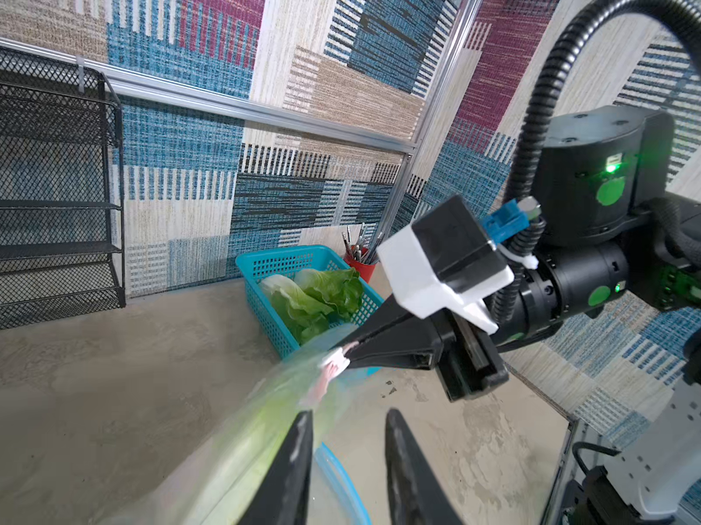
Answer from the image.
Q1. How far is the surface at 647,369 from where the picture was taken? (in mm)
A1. That's 618 mm.

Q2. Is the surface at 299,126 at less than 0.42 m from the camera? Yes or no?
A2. no

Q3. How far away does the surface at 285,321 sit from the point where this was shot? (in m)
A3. The camera is 0.572 m from the surface at 285,321.

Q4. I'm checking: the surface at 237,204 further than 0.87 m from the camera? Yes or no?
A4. no

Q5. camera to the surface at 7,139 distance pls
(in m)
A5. The surface at 7,139 sits about 0.374 m away.

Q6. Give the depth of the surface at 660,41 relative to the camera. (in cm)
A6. It's roughly 53.0 cm from the lens.

